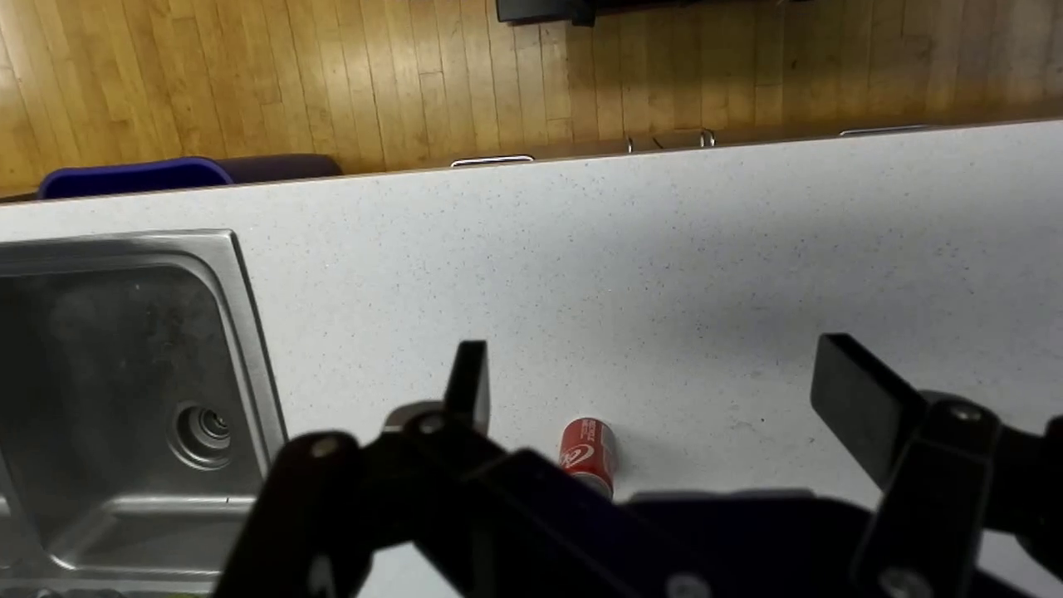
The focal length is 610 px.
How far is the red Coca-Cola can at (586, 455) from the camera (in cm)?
62.1
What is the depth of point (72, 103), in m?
1.554
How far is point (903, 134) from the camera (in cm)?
54.5
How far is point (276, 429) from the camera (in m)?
0.719
